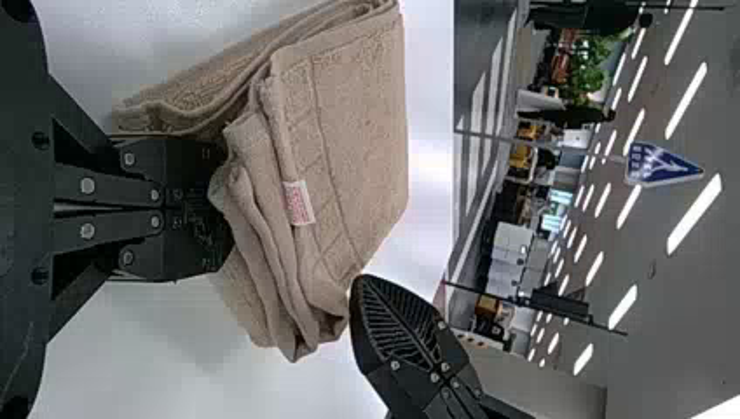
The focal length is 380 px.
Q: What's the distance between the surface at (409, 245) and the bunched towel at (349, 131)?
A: Around 1.2ft.
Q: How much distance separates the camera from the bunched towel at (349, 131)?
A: Around 0.8ft.
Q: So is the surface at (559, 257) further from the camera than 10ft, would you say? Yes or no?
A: Yes.
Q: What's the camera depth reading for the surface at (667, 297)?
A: Around 14.9ft.
